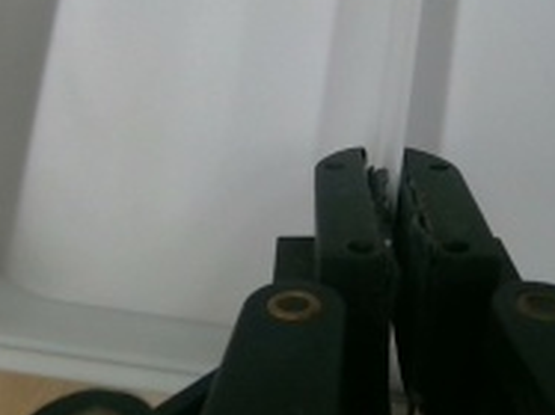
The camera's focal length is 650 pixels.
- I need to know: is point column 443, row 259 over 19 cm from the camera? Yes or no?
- no
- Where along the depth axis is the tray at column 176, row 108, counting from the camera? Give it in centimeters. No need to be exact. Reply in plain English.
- That's 18 cm.
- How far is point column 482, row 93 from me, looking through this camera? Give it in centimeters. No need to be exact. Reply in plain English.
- 18 cm.
